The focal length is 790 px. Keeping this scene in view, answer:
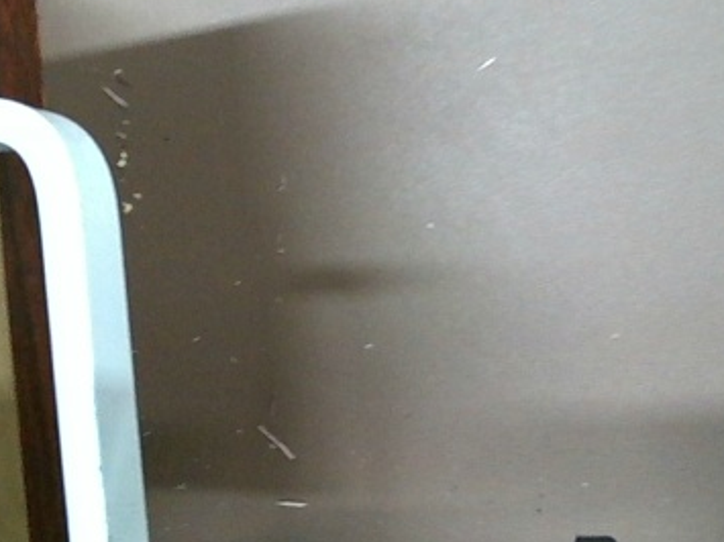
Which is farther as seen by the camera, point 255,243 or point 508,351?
point 255,243

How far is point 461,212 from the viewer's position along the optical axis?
0.26m

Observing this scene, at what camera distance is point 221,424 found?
291mm

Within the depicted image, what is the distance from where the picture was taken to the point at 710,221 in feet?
0.78

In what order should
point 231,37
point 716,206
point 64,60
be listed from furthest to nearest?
point 64,60, point 231,37, point 716,206

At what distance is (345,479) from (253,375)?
0.05 m

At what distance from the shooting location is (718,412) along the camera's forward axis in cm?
23.8

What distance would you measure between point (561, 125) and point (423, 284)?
0.225 ft

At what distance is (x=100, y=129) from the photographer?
0.30 meters

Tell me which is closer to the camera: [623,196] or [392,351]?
[623,196]

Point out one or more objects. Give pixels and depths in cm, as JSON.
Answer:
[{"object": "handle", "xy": [102, 424], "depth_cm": 13.2}]

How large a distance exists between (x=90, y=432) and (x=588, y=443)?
17.0 centimetres

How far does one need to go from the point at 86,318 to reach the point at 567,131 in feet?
0.56

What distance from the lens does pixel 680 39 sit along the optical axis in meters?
0.24

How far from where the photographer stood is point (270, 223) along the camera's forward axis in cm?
28.2

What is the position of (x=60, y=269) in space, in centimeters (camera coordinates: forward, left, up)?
(13.2, 5.0, 0.0)

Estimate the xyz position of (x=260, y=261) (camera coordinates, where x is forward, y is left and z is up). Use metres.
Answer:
(0.284, 0.036, 0.003)

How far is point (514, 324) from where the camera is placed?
0.26m
